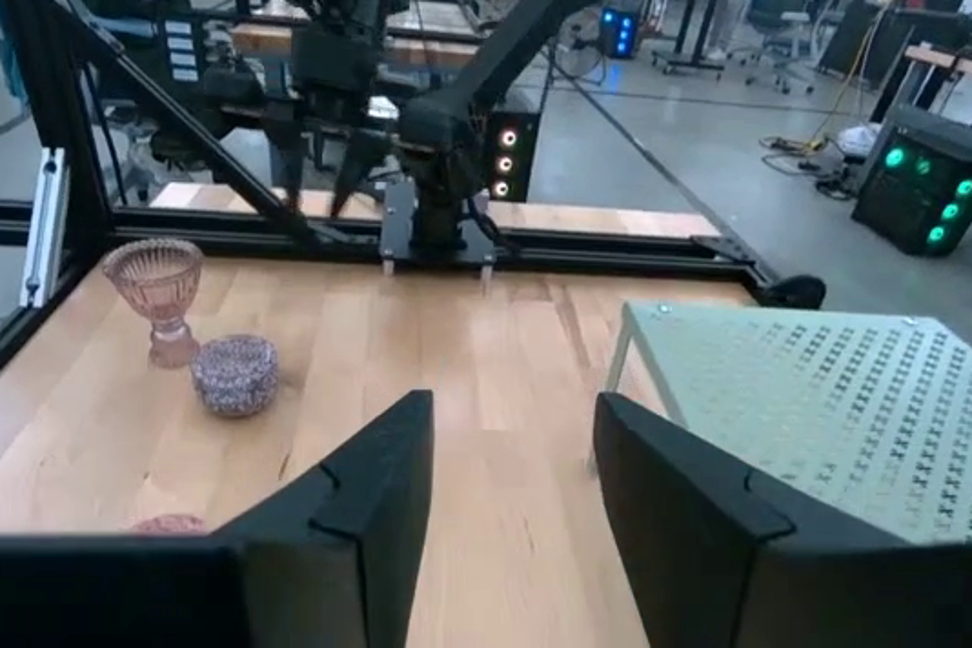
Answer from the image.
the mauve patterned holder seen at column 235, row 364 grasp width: 5.7 centimetres
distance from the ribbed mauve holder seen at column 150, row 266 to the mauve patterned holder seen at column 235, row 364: 11.2 centimetres
